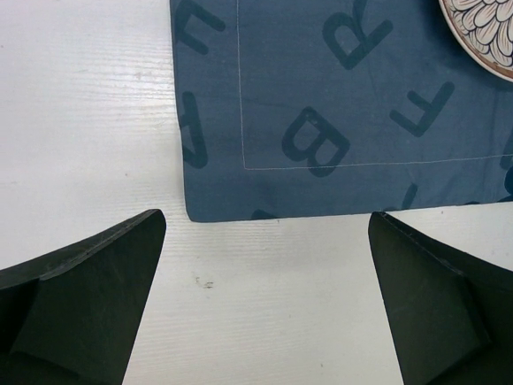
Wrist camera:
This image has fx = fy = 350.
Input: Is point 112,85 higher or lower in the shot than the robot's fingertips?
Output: higher
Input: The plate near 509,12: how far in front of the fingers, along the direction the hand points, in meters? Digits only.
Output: 0.225
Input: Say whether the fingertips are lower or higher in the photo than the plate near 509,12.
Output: lower
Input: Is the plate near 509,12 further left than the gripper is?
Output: no
